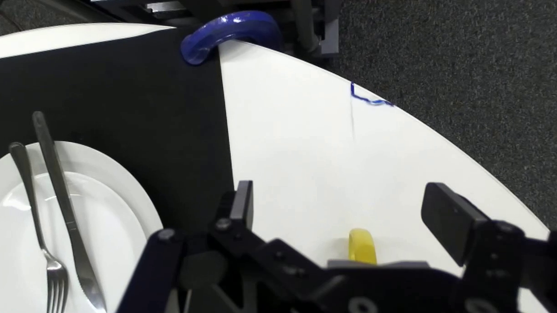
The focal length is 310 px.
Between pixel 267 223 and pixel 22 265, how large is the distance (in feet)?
0.883

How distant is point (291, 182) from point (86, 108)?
23.1 centimetres

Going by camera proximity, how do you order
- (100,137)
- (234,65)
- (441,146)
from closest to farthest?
(441,146)
(234,65)
(100,137)

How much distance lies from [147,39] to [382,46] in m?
0.840

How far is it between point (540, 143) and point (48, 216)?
1.195 m

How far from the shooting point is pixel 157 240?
0.105 m

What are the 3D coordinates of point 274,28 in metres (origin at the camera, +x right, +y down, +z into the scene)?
(-0.004, -0.125, 0.304)

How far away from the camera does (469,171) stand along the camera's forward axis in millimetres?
279

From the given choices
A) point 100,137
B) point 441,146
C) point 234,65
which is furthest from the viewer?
point 100,137

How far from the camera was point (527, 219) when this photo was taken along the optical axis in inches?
10.83

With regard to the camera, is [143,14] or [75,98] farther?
[143,14]

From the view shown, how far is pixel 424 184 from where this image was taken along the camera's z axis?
285 mm

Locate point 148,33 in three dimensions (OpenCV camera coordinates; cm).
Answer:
(-13.1, -12.4, 31.3)

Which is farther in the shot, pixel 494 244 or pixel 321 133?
pixel 321 133

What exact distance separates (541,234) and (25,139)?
520 mm

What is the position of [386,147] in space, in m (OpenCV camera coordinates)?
(0.100, -0.008, 0.288)

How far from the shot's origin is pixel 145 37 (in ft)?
1.030

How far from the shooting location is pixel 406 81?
38.46 inches

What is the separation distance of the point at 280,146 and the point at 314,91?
0.204 ft

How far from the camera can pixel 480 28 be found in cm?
93.6

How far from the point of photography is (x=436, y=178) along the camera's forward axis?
11.15 inches

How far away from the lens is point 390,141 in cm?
28.7

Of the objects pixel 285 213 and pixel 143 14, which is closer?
pixel 285 213
